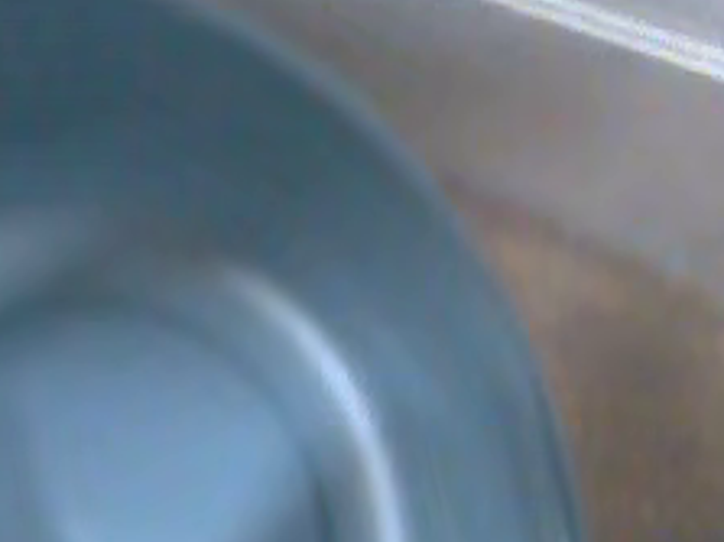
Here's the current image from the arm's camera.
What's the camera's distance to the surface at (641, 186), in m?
0.184
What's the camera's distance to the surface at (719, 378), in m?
0.178
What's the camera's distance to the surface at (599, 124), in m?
0.186
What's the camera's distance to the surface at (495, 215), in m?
0.187
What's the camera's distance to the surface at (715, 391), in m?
0.178
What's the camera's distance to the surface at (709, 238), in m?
0.181
